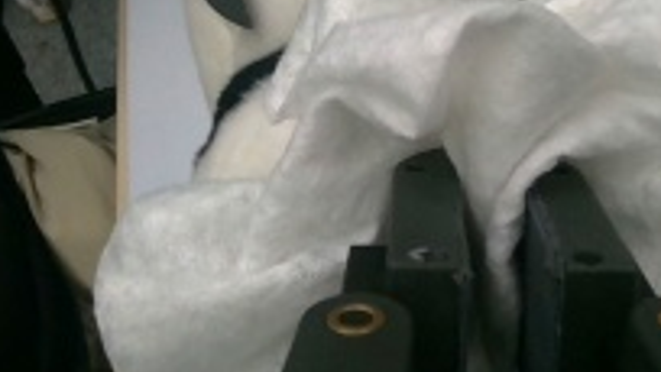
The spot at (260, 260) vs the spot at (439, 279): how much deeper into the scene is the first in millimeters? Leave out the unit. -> 27
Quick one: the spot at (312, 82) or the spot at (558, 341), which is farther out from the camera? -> spot at (312, 82)
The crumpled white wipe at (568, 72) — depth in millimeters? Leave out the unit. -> 85
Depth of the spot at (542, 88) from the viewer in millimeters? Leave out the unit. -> 85
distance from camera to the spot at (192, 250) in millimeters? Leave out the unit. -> 104
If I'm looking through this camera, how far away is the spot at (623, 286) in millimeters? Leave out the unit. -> 70
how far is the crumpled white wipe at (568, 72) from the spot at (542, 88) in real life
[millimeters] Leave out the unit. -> 4
